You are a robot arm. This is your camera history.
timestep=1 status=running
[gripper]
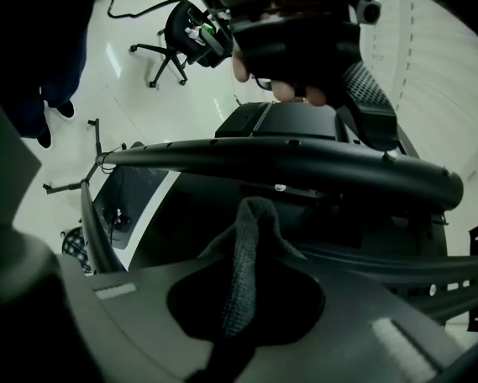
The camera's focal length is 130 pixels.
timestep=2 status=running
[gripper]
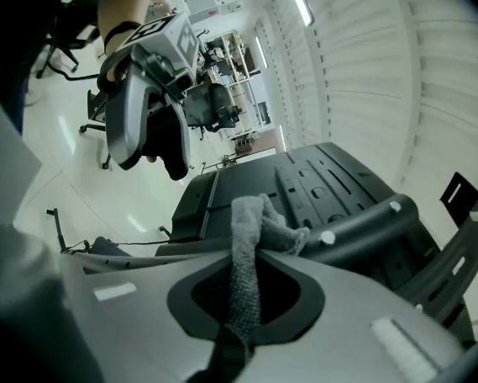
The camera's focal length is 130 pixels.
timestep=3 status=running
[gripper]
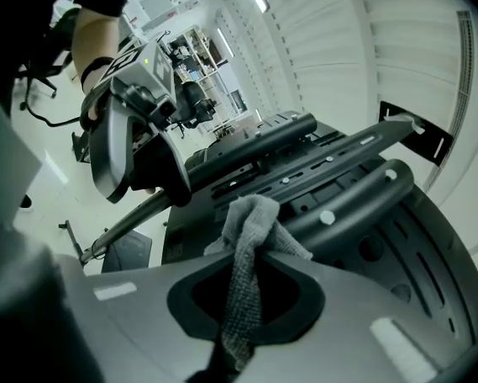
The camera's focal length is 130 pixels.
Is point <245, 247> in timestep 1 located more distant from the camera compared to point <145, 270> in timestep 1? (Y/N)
Y

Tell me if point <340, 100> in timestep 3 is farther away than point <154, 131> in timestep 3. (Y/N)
Y

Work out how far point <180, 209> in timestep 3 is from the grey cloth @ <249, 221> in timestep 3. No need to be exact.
35 centimeters

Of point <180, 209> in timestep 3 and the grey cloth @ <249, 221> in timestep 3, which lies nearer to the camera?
the grey cloth @ <249, 221> in timestep 3

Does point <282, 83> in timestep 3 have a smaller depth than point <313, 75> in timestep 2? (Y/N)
N

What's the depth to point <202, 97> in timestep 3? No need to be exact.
107 centimeters

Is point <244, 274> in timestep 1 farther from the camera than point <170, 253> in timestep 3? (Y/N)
N

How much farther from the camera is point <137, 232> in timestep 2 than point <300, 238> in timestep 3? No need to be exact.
104 centimeters

